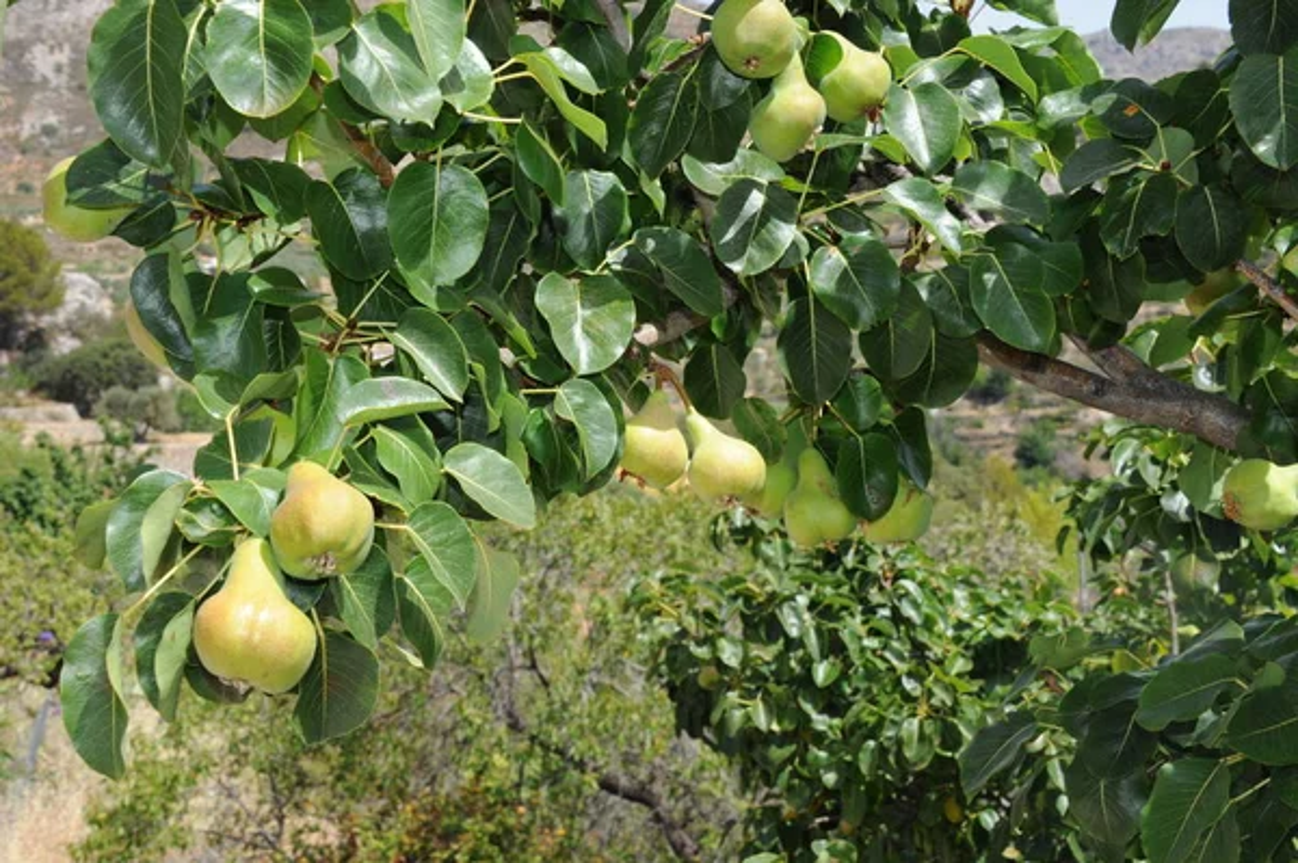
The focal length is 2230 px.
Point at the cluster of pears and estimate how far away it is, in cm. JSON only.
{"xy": [258, 582], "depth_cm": 130.5}
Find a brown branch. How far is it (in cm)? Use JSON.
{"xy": [1126, 394], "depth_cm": 180.1}
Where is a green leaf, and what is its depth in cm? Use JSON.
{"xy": [94, 695], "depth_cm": 131.7}
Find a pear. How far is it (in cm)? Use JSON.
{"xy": [254, 626], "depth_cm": 129.3}
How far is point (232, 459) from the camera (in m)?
1.367
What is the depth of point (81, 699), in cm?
131.4
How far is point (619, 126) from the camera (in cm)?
162.6
